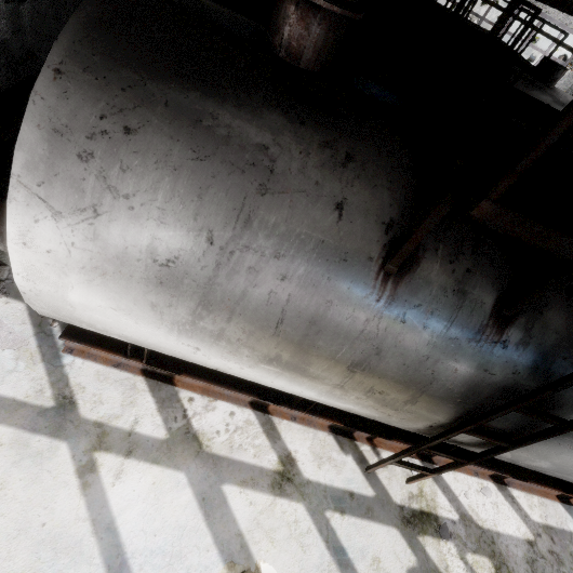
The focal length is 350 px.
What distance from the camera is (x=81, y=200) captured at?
234 centimetres

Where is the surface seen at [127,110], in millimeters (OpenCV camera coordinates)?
(-1051, -1167, 2255)

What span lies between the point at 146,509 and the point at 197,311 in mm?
2476

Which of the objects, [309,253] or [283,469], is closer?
[309,253]

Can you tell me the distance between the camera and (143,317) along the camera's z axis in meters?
2.87

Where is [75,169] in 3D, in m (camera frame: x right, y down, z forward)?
(-1.39, -0.78, 2.27)

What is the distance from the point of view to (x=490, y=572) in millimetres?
4585

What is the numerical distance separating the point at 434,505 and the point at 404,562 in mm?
883

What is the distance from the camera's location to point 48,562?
326cm

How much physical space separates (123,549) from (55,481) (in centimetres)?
97

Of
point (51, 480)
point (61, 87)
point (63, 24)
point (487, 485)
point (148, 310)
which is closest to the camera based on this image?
point (61, 87)

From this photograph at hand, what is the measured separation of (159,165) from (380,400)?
9.01 ft

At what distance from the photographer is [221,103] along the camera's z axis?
238cm

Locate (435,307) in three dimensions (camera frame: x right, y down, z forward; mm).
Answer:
(1171, 157, 2718)

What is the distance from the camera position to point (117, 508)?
12.0ft

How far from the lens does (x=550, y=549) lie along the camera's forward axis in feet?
16.6

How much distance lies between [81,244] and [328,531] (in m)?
4.13

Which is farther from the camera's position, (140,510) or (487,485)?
(487,485)

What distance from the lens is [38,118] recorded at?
2189 millimetres

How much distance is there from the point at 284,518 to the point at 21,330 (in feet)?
12.9

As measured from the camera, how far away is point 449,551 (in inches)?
179

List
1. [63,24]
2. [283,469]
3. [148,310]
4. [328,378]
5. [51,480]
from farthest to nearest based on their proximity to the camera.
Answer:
[63,24] > [283,469] > [51,480] > [328,378] > [148,310]

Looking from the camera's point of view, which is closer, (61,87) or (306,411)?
(61,87)
